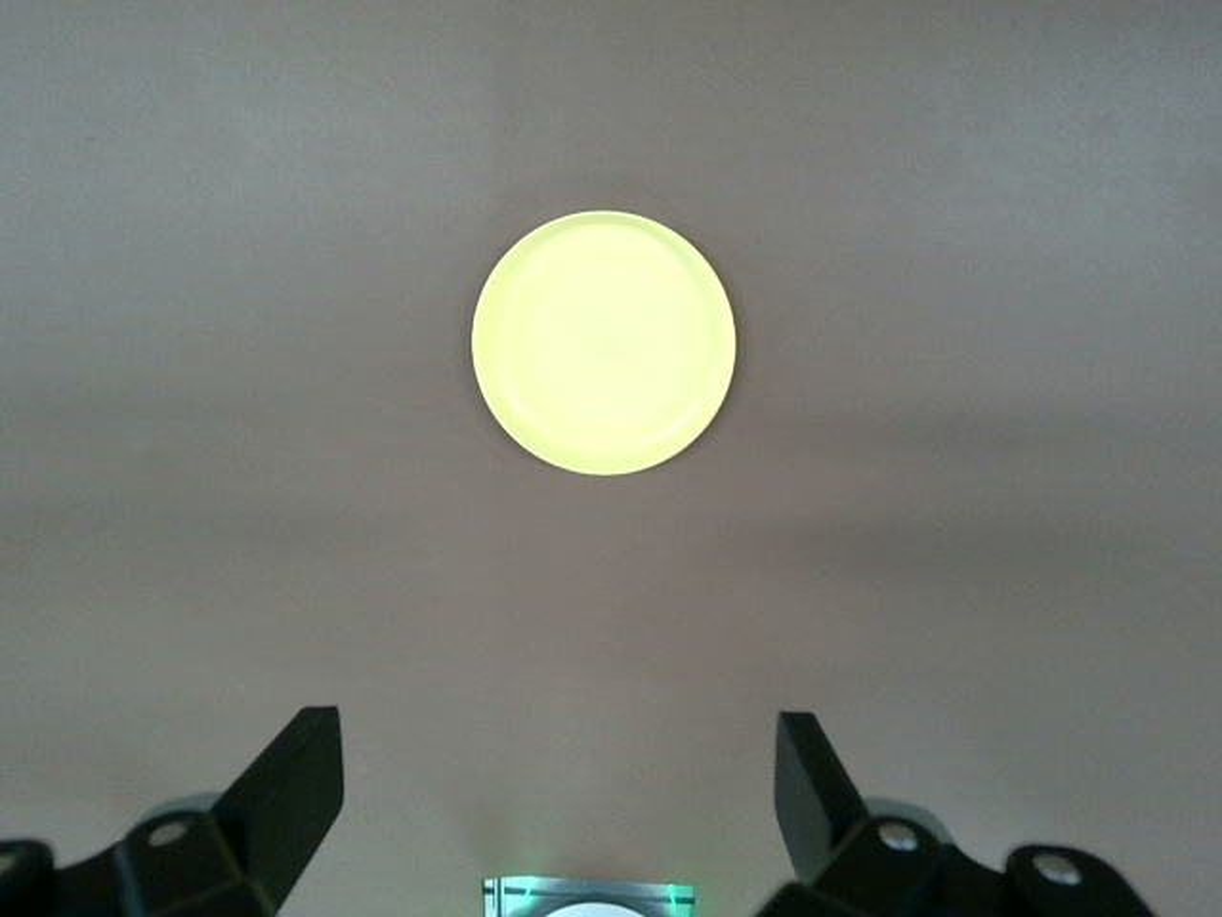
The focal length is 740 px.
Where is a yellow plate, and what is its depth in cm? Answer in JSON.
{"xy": [604, 323], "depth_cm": 52.8}
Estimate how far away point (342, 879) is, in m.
0.682
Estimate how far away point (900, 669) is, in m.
0.602
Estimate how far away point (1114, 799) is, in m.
0.630
